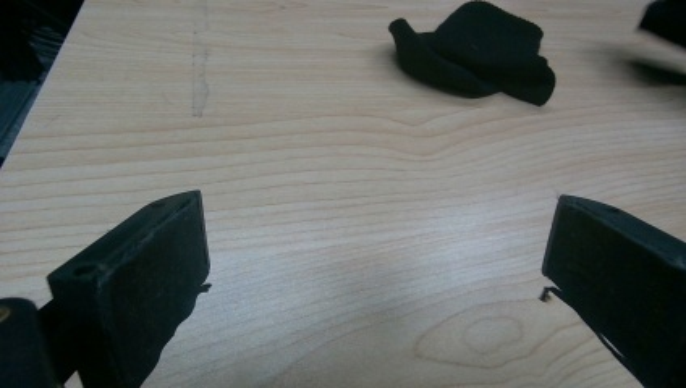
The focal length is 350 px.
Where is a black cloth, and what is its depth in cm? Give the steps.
Pixel: (478, 59)
Edges: (393, 39), (543, 57)
Size in the image = sqrt((543 - 393)^2 + (57 - 39)^2) = 151 px
Actual size: about 10.1 cm
Depth = focal length * actual size / size in the image = 350 * 10.1 / 151 = 23.4 cm
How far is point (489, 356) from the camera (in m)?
0.126
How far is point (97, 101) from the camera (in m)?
0.189
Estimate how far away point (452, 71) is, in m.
0.223
